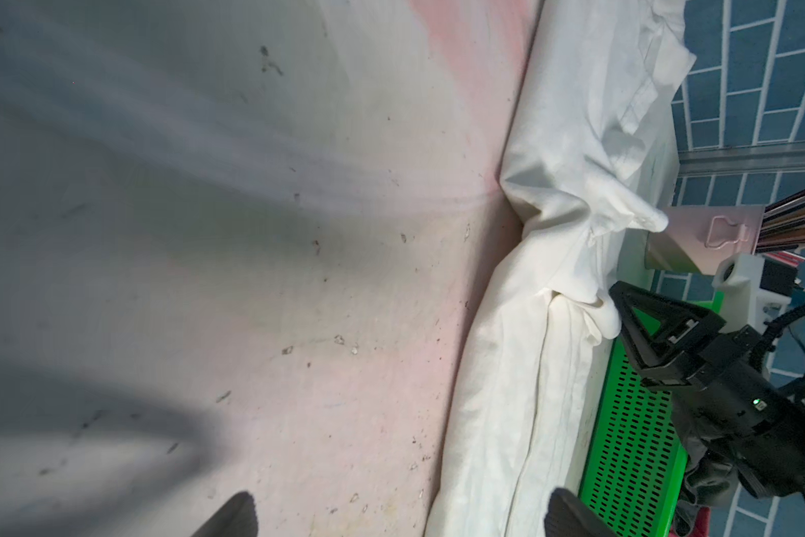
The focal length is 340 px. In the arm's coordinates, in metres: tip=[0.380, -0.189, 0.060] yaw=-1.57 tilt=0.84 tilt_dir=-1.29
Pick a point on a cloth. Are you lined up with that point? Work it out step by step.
Cloth: at (610, 57)
Where the gripper would land if it went straight down: (297, 431)
Gap right in the picture ≈ 0.244 m
Gap up in the picture ≈ 0.169 m
Picture right, in the arm's axes = (cos(yaw), sin(yaw)) = (cos(-1.57), sin(-1.57)) = (0.001, -1.000)
Picture up, in the arm's axes = (-sin(yaw), cos(yaw)) = (1.000, 0.001)
Move = gap right × picture right + gap up × picture up = 0.244 × (0.001, -1.000) + 0.169 × (1.000, 0.001) = (0.169, -0.244) m
New position = tip + move = (0.380, -0.189) + (0.169, -0.244) = (0.549, -0.433) m
Distance to move = √(0.169² + (-0.244)²) = 0.297 m
Lined up (within 0.02 m)? 0.297 ≥ 0.02, so no
